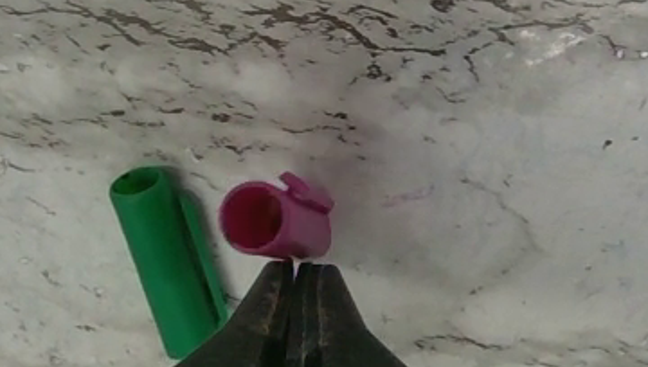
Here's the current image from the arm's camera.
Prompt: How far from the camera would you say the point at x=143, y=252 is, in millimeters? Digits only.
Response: 151

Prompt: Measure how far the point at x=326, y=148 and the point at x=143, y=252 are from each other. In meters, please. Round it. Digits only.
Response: 0.04

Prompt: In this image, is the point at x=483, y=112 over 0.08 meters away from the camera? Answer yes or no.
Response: Yes.

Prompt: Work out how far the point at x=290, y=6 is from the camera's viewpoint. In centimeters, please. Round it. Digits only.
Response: 13

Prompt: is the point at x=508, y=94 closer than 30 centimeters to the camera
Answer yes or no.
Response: Yes.

